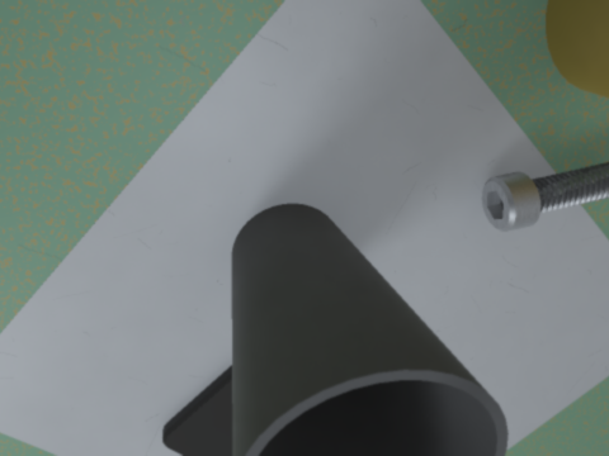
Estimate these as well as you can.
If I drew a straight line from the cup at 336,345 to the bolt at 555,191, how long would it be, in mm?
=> 147
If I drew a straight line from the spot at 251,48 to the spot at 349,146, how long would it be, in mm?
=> 57
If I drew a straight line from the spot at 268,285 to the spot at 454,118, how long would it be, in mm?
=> 113
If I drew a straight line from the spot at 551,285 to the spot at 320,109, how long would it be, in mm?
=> 164
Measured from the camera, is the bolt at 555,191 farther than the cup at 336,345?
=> Yes
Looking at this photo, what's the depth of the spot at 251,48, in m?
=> 0.183
